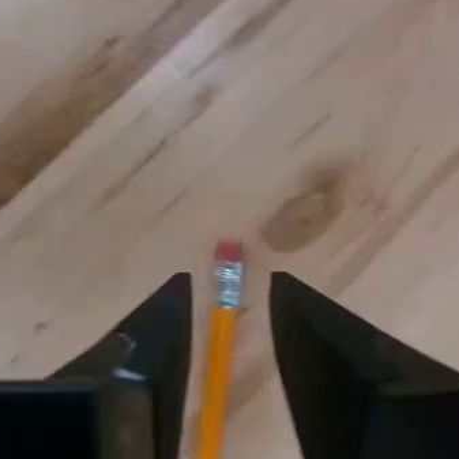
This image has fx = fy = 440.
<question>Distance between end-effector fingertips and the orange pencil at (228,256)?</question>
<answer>Roughly 2.7cm.</answer>
